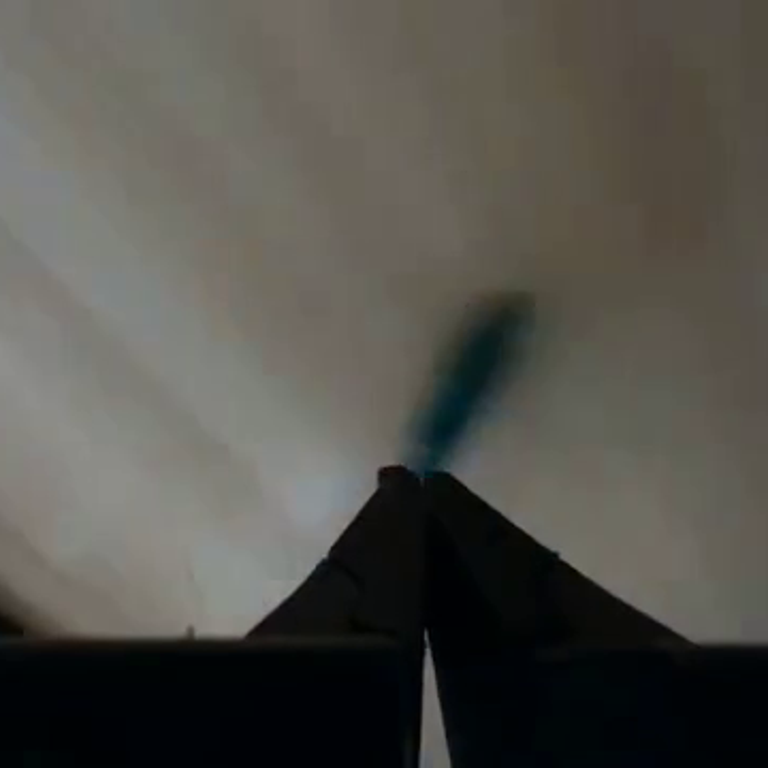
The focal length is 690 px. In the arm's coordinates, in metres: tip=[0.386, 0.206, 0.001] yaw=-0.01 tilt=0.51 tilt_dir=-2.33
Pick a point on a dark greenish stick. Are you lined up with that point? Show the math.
Dark greenish stick: pixel (461, 382)
Spot straight below the gripper: (450, 466)
Gap right in the picture ≈ 0.001 m
Gap up in the picture ≈ 0.018 m
Picture right, in the arm's axes = (cos(yaw), sin(yaw)) = (cos(-0.01), sin(-0.01)) = (1.000, -0.010)
Picture up, in the arm's axes = (-sin(yaw), cos(yaw)) = (0.010, 1.000)
Move = gap right × picture right + gap up × picture up = 0.001 × (1.000, -0.010) + 0.018 × (0.010, 1.000) = (0.001, 0.018) m
Target = tip + move = (0.386, 0.206) + (0.001, 0.018) = (0.387, 0.224) m
Distance to move = √(0.001² + 0.018²) = 0.018 m
Lined up (within 0.02 m)? 0.018 < 0.02, so yes
